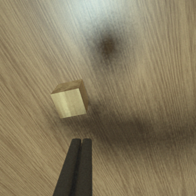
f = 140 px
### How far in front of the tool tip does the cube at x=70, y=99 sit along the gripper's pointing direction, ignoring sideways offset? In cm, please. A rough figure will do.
Looks like 5 centimeters.

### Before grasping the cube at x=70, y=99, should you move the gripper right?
no

